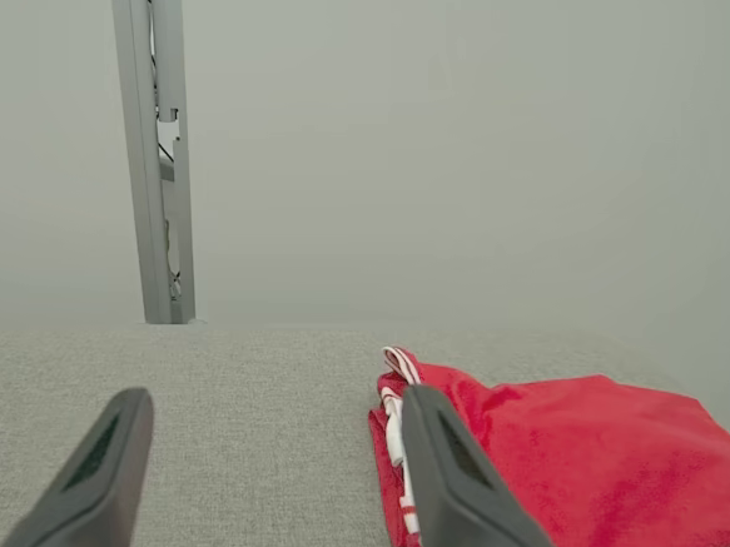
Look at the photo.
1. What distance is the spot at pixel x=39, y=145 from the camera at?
0.694m
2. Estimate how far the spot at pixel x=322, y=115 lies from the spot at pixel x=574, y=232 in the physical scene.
0.352m
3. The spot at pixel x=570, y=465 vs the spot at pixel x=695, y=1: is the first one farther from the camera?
no
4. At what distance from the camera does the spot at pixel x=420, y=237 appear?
0.816m
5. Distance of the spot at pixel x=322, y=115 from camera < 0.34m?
no
